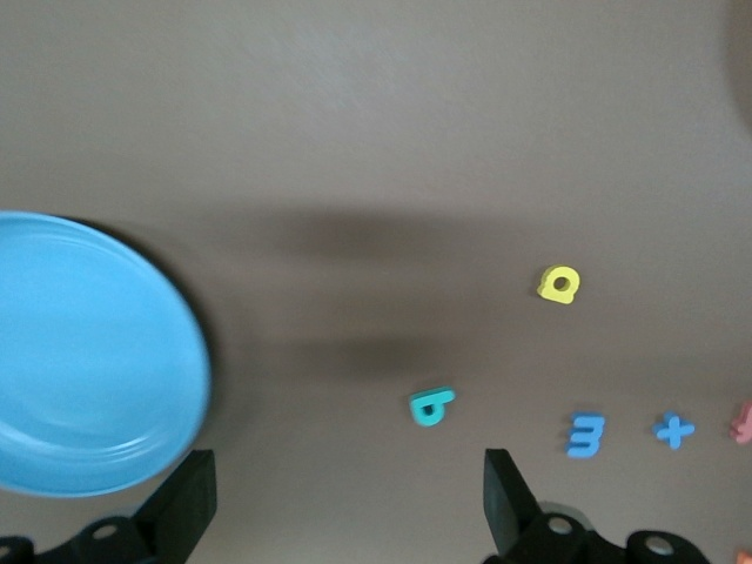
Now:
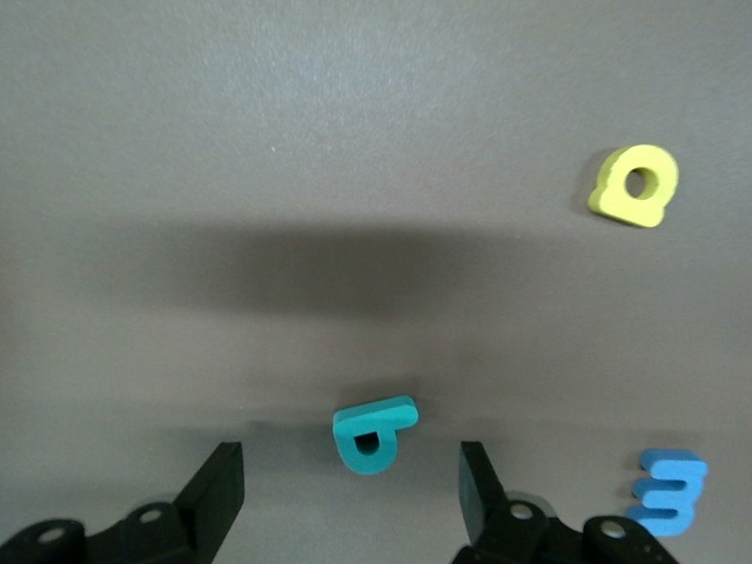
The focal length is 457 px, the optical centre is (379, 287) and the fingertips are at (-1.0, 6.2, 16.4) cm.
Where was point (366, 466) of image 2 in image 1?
[427, 421]
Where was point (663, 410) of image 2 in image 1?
[580, 391]
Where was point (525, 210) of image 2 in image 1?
[506, 295]
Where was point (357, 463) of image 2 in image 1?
[422, 420]
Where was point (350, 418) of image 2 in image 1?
[419, 398]
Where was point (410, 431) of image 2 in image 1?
[450, 403]
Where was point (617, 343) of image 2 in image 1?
[555, 359]
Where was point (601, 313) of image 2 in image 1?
[546, 344]
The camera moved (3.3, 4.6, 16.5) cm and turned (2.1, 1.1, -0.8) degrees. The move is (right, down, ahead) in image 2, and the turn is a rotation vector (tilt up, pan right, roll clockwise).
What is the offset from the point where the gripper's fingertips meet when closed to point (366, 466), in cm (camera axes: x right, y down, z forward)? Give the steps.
In image 1: (427, 421)
Lens distortion: small
Without the rotation = (427, 421) rotated by (-2.1, -1.1, 0.8) degrees = (417, 440)
Shift in x = 417 - 366 = 51 px
Pixels from centre = 417 - 379 = 38 px
Depth = (focal length · move right - pixels from centre · move ahead) / shift = (457 · 3.3 - 38 · 16.5) / 51 = (1508.1 - 627) / 51 = 881.1 / 51 = 17.3 cm
Right of the camera = (x - centre x) · depth / focal length = (366 - 379) · 17.3 / 457 = -0.5 cm
Down from the camera = (y - centre y) · depth / focal length = (466 - 287) · 17.3 / 457 = 6.8 cm
From the fingertips = (right, down, depth) - fingertips = (-0.5, 6.8, 17.3) - (-1.0, 6.2, 16.4) = (0.5, 0.6, 0.9) cm
Between the fingers? maybe
